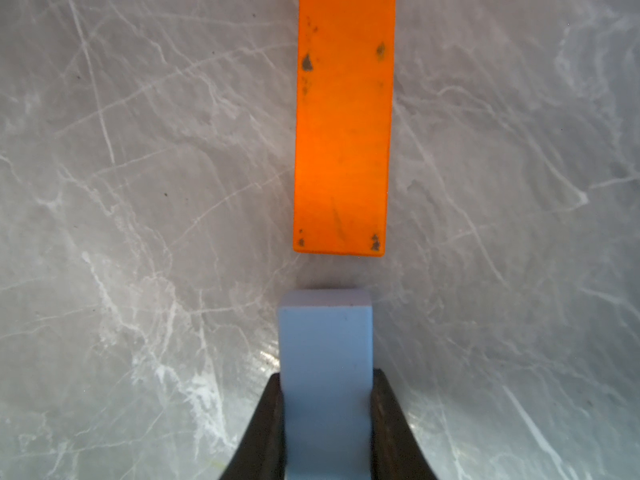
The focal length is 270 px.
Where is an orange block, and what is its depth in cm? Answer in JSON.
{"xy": [345, 29], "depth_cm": 7.9}
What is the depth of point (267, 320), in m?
0.101
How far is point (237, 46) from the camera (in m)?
0.096
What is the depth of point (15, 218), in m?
0.108
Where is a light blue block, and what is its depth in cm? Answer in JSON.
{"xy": [324, 319], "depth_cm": 8.0}
